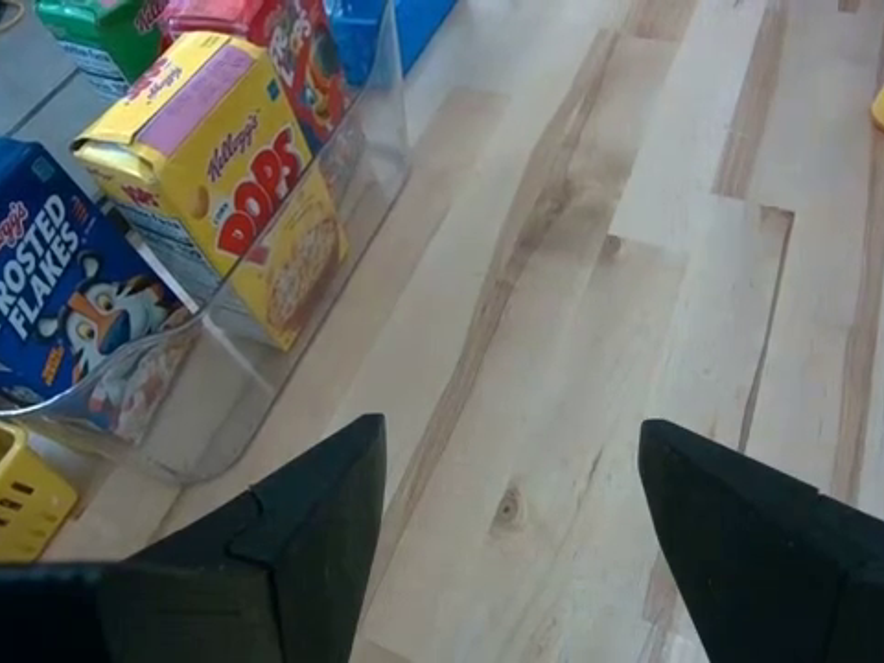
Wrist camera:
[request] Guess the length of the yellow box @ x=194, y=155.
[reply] 12.3 centimetres
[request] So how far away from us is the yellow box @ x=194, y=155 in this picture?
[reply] 21.0 centimetres
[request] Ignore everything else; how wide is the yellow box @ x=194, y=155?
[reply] 7.8 centimetres
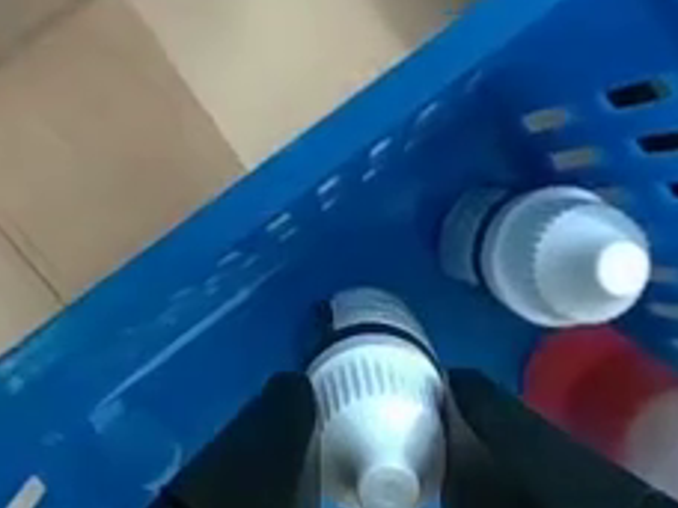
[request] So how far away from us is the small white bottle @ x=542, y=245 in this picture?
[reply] 11.7 centimetres
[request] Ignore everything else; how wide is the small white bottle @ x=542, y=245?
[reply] 1.7 centimetres
